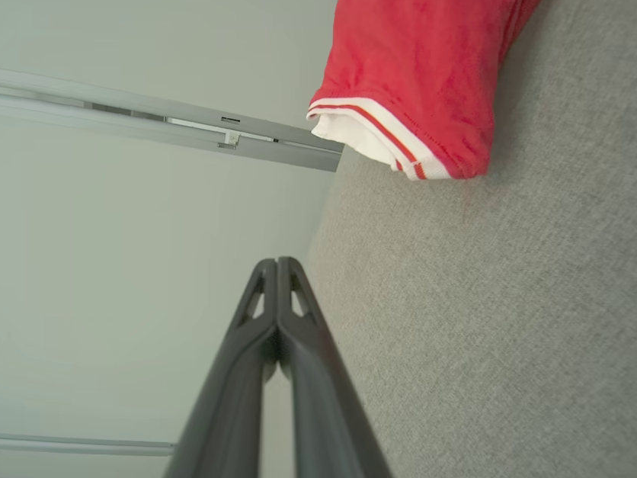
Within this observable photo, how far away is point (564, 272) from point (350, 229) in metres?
0.166

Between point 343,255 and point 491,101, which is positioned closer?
point 491,101

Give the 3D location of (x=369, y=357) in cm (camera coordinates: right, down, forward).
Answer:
(3.2, 7.7, 25.2)

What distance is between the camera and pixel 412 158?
0.582 ft

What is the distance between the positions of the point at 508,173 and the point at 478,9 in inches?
2.68

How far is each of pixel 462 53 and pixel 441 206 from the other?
0.072 m

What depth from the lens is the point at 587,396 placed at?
13.6cm

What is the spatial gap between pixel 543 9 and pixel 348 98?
0.299 feet

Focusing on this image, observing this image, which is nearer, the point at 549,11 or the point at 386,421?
the point at 549,11

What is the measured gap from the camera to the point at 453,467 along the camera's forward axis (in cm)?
18.4

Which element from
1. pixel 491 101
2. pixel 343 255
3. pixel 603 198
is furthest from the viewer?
pixel 343 255

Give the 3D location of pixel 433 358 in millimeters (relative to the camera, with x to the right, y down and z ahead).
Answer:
(57, 60, 199)

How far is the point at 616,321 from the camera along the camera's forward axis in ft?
0.426

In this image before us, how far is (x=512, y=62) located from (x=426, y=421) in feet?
0.568

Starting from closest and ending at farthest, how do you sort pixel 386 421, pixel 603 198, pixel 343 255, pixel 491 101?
pixel 603 198 < pixel 491 101 < pixel 386 421 < pixel 343 255

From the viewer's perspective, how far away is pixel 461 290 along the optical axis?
0.612 feet

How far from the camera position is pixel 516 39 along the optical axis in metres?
0.169

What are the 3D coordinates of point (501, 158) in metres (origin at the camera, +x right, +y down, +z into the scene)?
(0.077, -0.034, 0.171)

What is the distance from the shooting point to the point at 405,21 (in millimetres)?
171

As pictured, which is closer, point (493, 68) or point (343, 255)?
point (493, 68)

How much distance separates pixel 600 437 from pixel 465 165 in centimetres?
10.7

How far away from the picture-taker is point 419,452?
0.672ft

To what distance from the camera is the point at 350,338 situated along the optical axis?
279mm
